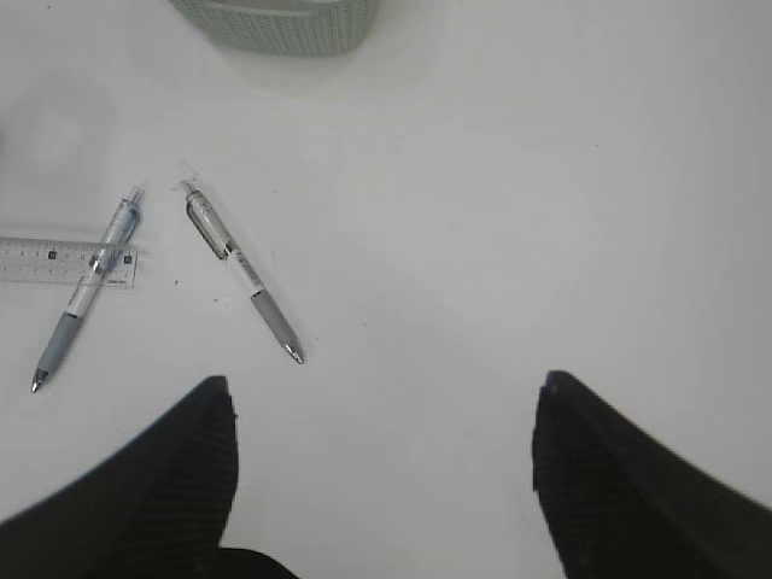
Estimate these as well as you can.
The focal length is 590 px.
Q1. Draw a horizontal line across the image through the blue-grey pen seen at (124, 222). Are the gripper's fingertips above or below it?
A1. below

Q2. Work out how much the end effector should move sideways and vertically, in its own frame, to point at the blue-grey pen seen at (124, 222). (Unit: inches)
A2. left 6.8 inches / down 2.7 inches

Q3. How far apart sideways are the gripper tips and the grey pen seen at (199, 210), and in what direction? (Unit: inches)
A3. left 4.7 inches

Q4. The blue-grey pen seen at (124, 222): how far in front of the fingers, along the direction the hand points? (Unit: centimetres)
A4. 29.1 centimetres

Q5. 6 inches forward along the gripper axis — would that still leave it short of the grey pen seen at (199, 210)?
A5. yes

